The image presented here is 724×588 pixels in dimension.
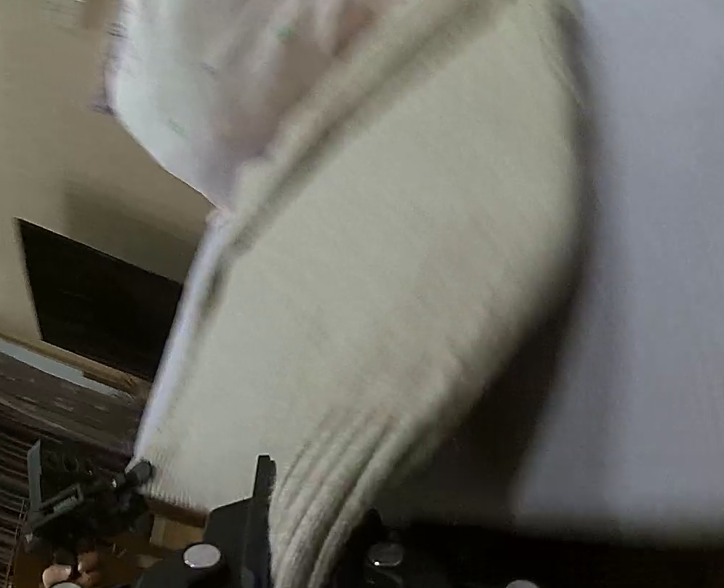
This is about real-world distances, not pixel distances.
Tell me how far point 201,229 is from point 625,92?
3.576ft

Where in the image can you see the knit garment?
[403, 248]

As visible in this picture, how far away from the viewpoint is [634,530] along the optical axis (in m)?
0.07

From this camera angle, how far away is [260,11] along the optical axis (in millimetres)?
422

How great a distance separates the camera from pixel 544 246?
0.12 metres

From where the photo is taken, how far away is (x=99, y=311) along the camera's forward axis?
1244mm

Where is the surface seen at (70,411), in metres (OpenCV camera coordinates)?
(-2.236, 0.851, 2.818)

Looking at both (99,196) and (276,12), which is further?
(99,196)

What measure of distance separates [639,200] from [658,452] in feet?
0.23

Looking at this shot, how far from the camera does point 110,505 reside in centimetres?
31.8

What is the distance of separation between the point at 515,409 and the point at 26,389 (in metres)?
3.72

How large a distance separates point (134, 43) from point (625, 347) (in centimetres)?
64.9

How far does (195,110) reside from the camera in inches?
21.24

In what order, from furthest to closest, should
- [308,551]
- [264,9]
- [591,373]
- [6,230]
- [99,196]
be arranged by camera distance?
[6,230]
[99,196]
[264,9]
[591,373]
[308,551]

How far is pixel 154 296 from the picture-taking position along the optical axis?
42.95 inches

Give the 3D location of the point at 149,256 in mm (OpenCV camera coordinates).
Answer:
(-635, -128, 1240)

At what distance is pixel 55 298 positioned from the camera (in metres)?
1.22

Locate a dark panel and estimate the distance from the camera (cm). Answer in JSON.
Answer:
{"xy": [99, 299], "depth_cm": 117.7}

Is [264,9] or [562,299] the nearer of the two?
[562,299]
